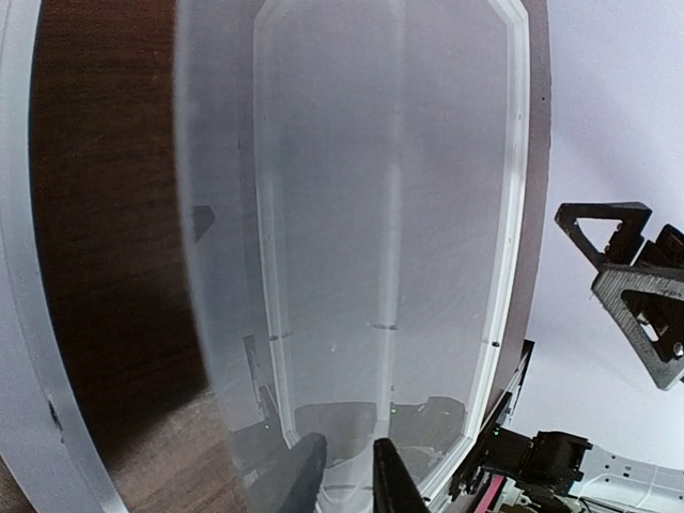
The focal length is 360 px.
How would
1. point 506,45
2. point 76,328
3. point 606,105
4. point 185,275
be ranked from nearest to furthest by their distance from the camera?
point 76,328 < point 185,275 < point 506,45 < point 606,105

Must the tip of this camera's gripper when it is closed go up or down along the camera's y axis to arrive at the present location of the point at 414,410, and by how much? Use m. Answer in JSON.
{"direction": "down", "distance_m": 0.041}

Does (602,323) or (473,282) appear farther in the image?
(602,323)

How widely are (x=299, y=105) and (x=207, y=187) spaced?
0.040 m

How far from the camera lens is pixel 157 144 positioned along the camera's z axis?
72 mm

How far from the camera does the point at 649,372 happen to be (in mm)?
134

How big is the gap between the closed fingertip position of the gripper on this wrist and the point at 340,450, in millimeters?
78

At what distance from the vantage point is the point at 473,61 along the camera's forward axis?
0.195m

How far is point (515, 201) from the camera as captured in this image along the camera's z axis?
27.8cm

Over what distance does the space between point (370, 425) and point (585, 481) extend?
0.361 meters

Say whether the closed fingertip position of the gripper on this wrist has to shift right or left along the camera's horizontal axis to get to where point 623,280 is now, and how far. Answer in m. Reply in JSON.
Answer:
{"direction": "right", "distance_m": 0.123}

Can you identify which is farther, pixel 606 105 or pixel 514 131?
pixel 606 105

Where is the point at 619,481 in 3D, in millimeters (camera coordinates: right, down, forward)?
(328, 262, 302)

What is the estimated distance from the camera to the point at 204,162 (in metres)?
0.083

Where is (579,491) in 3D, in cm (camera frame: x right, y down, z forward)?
(28.4, 27.8, 32.6)

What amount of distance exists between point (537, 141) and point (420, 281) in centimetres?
29.3

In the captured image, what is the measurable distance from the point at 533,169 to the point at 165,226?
397mm

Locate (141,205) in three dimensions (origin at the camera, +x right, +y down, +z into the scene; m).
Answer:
(-0.048, -0.014, 0.073)

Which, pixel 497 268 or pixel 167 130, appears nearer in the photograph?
pixel 167 130

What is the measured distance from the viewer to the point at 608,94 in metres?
0.401

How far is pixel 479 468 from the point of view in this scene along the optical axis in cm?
42.5

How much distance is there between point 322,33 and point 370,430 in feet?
0.602

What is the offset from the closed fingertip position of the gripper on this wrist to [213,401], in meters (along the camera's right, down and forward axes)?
(-0.043, -0.012, 0.006)

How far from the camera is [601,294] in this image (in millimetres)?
139

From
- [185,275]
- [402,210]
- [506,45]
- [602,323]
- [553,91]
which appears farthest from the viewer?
[602,323]

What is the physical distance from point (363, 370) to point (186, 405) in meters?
0.088

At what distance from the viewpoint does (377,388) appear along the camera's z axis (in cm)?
17.6
